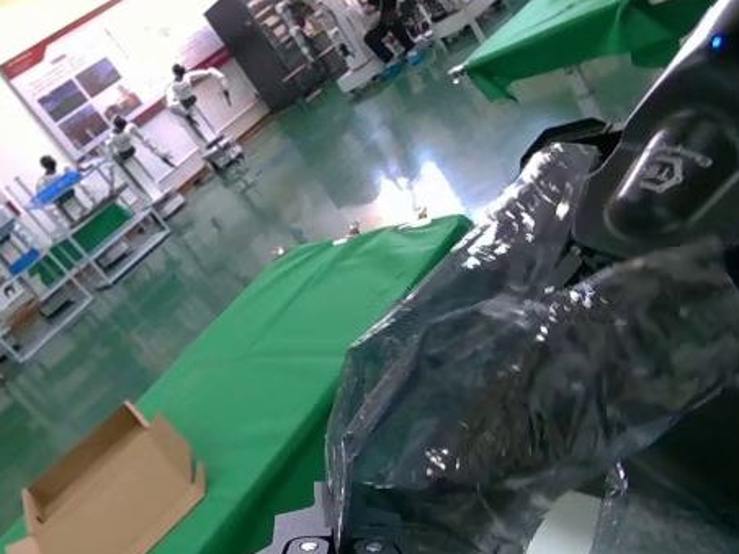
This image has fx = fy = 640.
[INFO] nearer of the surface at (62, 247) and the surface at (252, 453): The surface at (252, 453).
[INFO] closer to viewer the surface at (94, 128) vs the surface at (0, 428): The surface at (0, 428).
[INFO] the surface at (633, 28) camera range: 1.60 m.
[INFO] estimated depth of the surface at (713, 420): 0.37 m.
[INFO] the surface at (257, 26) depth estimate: 7.49 m.
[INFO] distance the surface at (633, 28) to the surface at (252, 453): 1.37 m.
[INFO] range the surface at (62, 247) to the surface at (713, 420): 6.65 m.
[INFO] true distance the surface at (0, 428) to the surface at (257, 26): 5.22 m.
